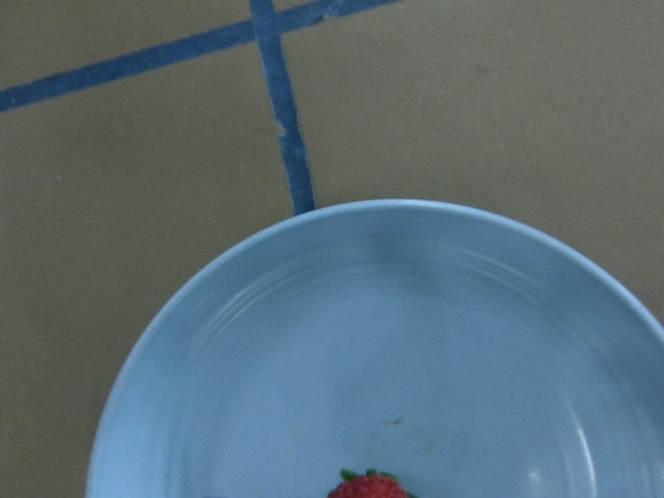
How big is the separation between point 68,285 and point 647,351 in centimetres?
21.4

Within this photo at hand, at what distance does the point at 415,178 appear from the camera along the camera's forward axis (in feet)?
0.609

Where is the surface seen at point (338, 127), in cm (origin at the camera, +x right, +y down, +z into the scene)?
(0.2, -4.8, 19.1)

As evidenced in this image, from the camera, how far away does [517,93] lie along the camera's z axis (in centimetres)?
18.5

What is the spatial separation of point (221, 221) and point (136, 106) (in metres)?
0.062

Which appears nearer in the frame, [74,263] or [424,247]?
[424,247]

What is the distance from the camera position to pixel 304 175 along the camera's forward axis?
7.50 inches

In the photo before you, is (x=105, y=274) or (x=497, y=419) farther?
(x=105, y=274)

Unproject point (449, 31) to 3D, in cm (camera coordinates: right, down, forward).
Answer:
(4.6, -8.6, 19.1)

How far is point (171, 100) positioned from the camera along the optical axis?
199mm

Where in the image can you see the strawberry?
(369, 486)

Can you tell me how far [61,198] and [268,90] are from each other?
0.097 meters

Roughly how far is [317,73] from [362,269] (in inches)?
3.25

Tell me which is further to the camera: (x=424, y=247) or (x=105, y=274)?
(x=105, y=274)

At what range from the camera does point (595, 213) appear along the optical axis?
0.177 metres

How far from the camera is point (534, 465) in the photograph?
16.6 cm

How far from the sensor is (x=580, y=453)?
0.538ft

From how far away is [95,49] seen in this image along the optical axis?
0.205 meters
